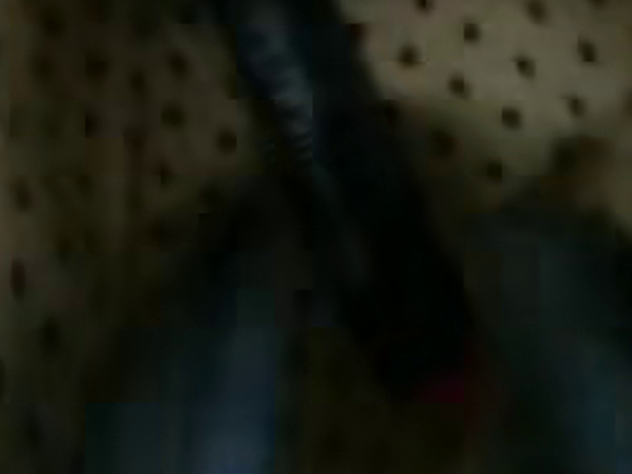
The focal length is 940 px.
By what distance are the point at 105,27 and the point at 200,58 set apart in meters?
0.012

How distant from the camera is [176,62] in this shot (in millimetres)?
106

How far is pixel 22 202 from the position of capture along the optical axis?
0.077 metres

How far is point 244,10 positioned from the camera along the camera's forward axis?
105 millimetres

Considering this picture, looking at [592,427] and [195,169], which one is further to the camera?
[195,169]

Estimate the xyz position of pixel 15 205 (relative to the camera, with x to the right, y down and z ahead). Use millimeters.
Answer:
(-25, -3, 76)

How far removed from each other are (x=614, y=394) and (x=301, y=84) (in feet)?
0.180

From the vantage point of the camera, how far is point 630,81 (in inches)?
4.12

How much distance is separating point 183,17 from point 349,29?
20 millimetres

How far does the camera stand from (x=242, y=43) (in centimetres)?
10.5

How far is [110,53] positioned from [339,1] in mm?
27

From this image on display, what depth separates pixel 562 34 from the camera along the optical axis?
0.108m

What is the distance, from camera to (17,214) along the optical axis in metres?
0.076

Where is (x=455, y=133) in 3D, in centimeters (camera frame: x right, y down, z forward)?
(1.7, -1.2, 11.1)

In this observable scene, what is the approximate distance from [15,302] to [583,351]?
0.042 meters

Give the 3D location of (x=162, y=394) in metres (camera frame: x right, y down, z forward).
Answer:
(-0.010, 0.010, 0.064)

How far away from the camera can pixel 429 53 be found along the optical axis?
110 mm

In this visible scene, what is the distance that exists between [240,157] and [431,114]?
0.023 m

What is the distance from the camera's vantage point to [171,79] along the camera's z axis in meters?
0.106
